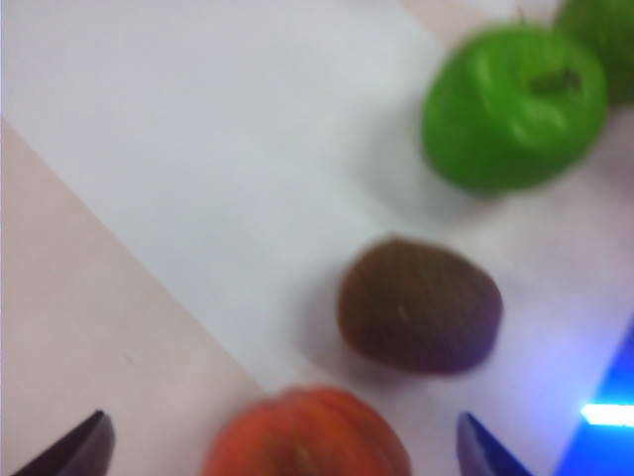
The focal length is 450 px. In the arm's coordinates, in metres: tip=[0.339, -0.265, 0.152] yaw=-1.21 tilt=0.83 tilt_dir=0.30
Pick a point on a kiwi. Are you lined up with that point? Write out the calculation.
Kiwi: at (419, 309)
Going straight down, the gripper lands at: (285, 407)
Offset right in the picture ≈ 0.051 m
Offset up in the picture ≈ 0.036 m
Picture right, in the arm's axes = (cos(yaw), sin(yaw)) = (cos(-1.21), sin(-1.21)) = (0.353, -0.936)
Picture up, in the arm's axes = (-sin(yaw), cos(yaw)) = (0.936, 0.353)
Move = offset right × picture right + offset up × picture up = 0.051 × (0.353, -0.936) + 0.036 × (0.936, 0.353) = (0.052, -0.035) m
Goal = tip + move = (0.339, -0.265) + (0.052, -0.035) = (0.391, -0.300) m
Length of the move = √(0.052² + (-0.035)²) = 0.063 m
Lined up (within 0.02 m)? 0.063 ≥ 0.02, so no
